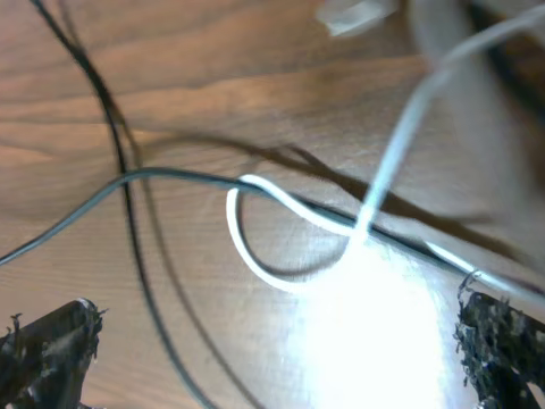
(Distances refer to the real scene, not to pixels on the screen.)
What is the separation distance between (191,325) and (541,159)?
0.184m

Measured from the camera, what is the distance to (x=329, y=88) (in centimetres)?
14.4

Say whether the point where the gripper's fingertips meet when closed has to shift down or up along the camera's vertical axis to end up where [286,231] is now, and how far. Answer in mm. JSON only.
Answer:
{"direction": "up", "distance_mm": 22}

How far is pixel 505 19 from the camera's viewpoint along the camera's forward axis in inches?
4.51

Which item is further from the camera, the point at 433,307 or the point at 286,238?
the point at 286,238

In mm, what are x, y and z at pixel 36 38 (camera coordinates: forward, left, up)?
(213, 139, 98)

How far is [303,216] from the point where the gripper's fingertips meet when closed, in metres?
0.076

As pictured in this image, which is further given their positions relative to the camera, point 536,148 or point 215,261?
point 215,261

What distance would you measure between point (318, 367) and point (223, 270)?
6.7 centimetres

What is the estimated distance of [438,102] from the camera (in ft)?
0.421

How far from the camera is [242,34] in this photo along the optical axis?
155mm

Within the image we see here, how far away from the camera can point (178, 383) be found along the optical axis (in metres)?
0.231

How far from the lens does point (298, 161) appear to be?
15.8cm

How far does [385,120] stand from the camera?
0.138m

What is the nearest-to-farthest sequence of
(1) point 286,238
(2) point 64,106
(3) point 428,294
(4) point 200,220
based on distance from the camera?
(3) point 428,294, (1) point 286,238, (4) point 200,220, (2) point 64,106

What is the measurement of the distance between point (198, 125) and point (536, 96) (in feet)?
0.438

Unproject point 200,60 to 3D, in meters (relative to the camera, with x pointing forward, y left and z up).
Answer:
(0.167, 0.033, 0.066)

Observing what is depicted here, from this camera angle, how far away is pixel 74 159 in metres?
0.224

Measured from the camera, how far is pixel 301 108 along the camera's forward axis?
0.151 meters

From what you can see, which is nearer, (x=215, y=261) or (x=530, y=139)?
(x=530, y=139)

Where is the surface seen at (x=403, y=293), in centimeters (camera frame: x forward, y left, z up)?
(15.1, -5.3, -3.6)

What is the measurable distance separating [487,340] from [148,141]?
171 mm

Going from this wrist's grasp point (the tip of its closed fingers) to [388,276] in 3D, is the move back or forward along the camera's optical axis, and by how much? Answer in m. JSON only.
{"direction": "forward", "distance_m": 0.057}

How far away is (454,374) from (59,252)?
250 mm

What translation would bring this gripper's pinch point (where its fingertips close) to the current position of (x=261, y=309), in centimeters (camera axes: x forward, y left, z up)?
(9.1, 0.4, -1.9)

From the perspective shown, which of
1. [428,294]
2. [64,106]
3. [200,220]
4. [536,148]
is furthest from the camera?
[64,106]

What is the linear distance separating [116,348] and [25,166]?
0.459ft
